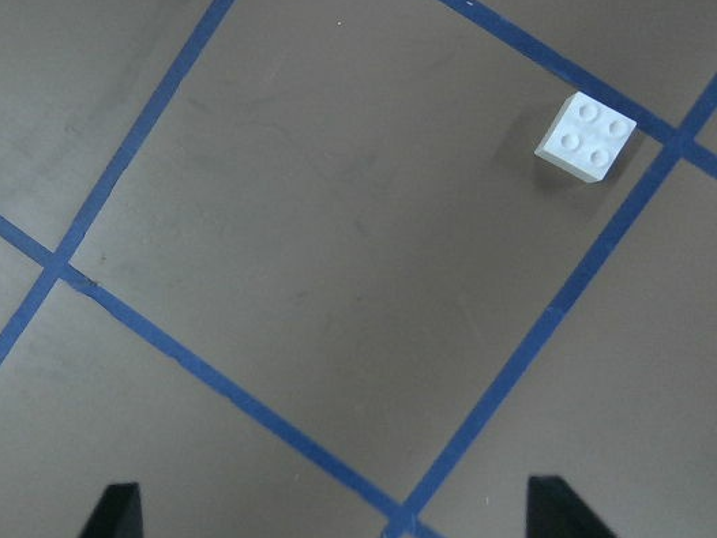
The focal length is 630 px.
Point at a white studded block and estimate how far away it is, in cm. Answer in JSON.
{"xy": [588, 134], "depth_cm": 30.4}
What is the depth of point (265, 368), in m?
0.35
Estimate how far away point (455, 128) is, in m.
0.33
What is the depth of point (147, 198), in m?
0.35
